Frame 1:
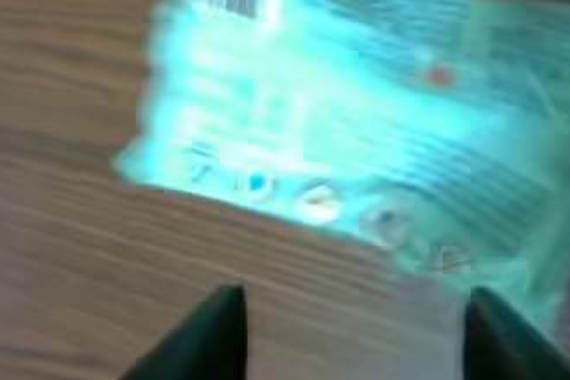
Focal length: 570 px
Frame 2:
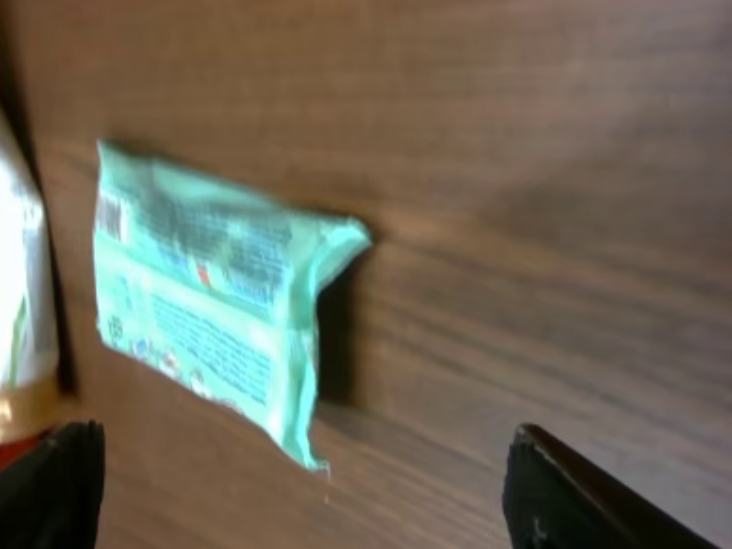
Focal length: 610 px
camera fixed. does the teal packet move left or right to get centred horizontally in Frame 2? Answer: right
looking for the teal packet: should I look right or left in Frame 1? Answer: right
